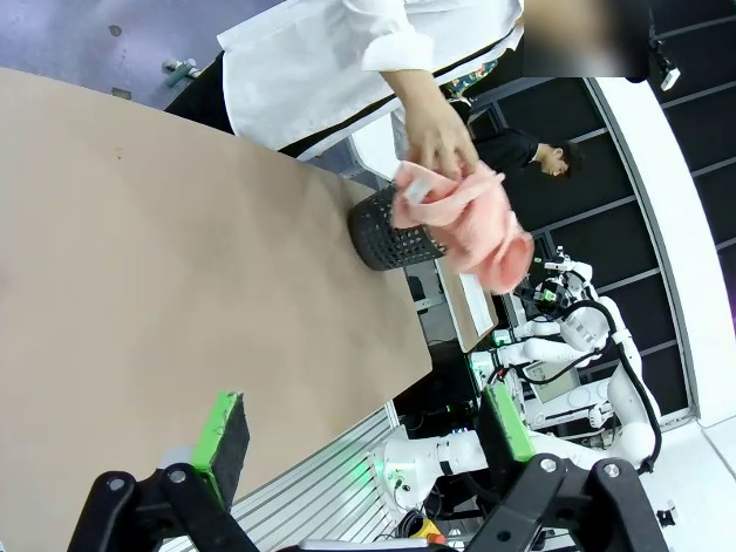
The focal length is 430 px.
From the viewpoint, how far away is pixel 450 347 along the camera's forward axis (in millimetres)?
2146

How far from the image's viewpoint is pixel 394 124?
190.2 cm

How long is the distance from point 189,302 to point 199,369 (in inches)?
3.63

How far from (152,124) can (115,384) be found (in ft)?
1.280

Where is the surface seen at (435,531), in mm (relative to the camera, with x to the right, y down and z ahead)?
(196, 735, 1063)

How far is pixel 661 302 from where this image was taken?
3.768 meters

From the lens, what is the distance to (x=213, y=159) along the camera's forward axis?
0.675 m

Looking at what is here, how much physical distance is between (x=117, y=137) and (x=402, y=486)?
1.046m

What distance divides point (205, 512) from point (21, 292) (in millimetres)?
402

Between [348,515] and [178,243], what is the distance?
73.7 cm

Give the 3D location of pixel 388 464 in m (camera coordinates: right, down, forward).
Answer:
(0.056, 0.510, 1.074)

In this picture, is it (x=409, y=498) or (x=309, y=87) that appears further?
(x=409, y=498)

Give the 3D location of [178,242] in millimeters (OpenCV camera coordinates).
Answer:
(-267, -48, 558)

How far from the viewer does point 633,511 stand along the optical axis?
80mm

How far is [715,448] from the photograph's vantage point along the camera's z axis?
271.8 cm

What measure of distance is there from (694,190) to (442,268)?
3341mm

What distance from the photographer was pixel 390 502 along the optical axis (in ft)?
3.397

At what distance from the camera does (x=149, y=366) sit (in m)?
0.454

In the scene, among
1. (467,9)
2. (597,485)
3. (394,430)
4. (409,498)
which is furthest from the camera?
(394,430)

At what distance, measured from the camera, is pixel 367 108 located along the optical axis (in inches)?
33.74

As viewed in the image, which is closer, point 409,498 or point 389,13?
point 389,13

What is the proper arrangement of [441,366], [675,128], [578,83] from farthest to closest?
1. [578,83]
2. [675,128]
3. [441,366]

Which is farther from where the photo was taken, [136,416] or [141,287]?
[141,287]
